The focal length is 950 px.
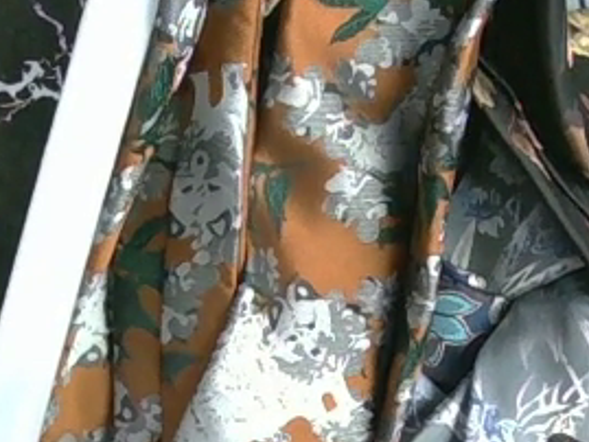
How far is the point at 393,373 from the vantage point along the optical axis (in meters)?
0.26

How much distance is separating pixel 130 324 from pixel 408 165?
87mm

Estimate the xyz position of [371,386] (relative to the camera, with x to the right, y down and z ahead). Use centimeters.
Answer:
(2.1, 4.6, 25.8)

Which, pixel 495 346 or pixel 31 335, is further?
pixel 495 346

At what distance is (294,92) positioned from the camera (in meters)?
0.25

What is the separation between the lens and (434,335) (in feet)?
0.98

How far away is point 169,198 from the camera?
9.48 inches

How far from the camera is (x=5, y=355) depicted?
0.18 metres

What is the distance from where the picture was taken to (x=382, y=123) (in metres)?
0.26

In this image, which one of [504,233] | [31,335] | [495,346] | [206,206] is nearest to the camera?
[31,335]

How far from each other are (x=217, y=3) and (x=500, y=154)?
11.4cm

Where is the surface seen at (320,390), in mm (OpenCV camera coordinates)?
(7, 45, 249)

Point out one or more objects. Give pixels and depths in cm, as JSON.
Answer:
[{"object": "white basket", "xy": [22, 353], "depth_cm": 18.5}]

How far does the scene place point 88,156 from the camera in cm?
18.8

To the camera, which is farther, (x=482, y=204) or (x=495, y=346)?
(x=482, y=204)

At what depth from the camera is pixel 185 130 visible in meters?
0.24

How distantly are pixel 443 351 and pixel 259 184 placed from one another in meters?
0.09

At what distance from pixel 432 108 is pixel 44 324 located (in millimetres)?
118
